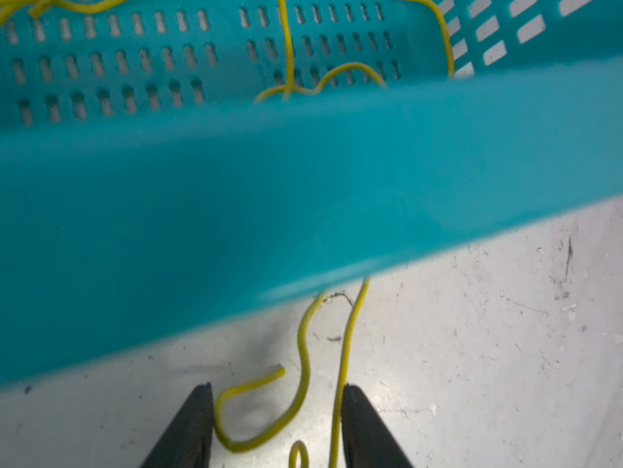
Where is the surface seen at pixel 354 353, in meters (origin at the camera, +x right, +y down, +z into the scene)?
(0.018, 0.048, 0.139)

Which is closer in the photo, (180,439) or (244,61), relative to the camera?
(180,439)

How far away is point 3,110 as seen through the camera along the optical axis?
99 mm

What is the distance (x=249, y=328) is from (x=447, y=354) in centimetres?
9.5

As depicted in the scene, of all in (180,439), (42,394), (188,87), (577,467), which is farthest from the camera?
(577,467)

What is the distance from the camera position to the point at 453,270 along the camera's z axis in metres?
0.161

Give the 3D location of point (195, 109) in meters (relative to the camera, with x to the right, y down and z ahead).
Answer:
(-0.049, -0.049, 0.124)

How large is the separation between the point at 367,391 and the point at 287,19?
15.9 centimetres

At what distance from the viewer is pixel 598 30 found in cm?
11.3

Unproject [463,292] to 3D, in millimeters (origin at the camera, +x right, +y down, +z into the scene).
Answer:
(74, 27, 162)

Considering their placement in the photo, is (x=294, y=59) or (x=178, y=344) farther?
(x=294, y=59)

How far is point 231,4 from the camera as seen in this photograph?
5.26 inches

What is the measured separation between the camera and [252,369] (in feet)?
0.405

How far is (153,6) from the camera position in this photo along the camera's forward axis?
12.1cm

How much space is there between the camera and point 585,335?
7.29 inches

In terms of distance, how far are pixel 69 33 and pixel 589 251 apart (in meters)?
0.278

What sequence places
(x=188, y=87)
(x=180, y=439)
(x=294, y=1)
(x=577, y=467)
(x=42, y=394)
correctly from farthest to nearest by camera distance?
1. (x=577, y=467)
2. (x=294, y=1)
3. (x=188, y=87)
4. (x=42, y=394)
5. (x=180, y=439)

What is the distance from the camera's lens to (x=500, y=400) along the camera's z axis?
0.161 meters

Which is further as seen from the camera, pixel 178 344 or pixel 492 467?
pixel 492 467

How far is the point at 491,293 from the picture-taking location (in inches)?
6.60

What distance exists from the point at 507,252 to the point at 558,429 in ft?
0.279

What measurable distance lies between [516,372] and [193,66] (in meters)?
0.203

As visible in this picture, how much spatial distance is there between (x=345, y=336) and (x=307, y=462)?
4.8cm
